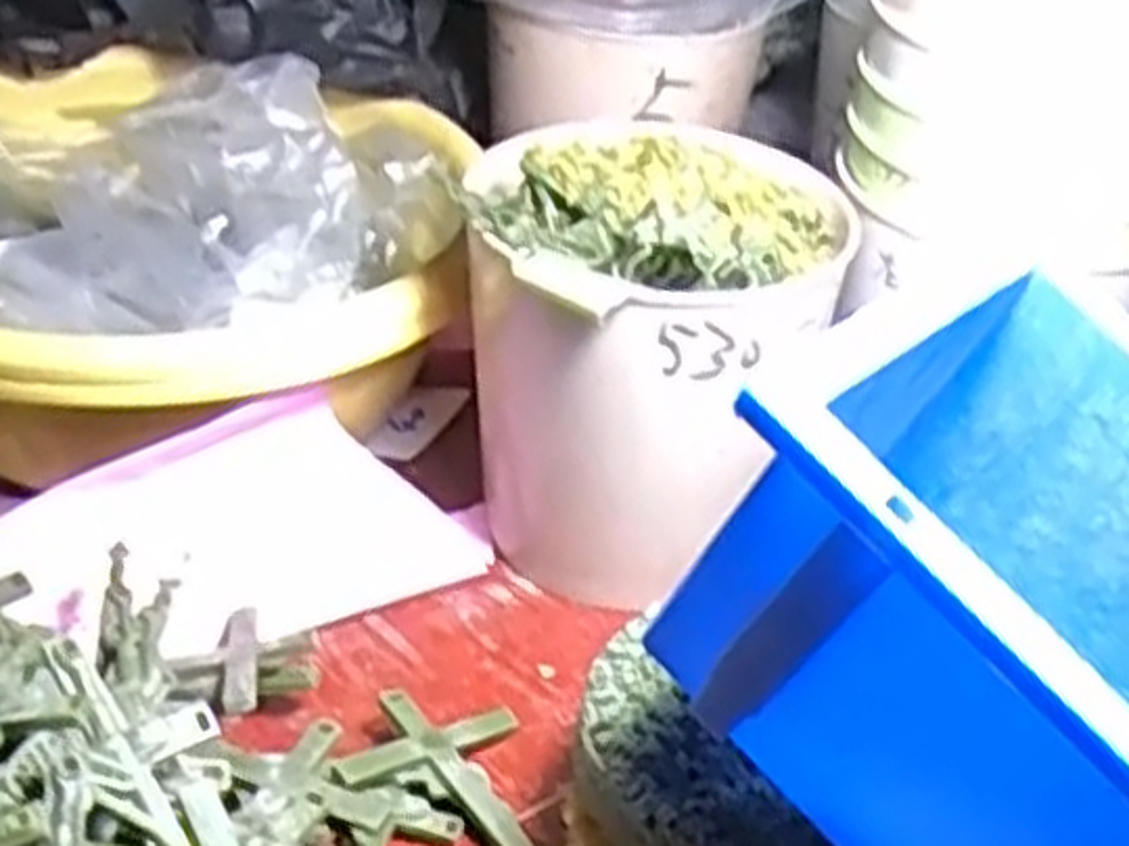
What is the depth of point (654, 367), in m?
0.397
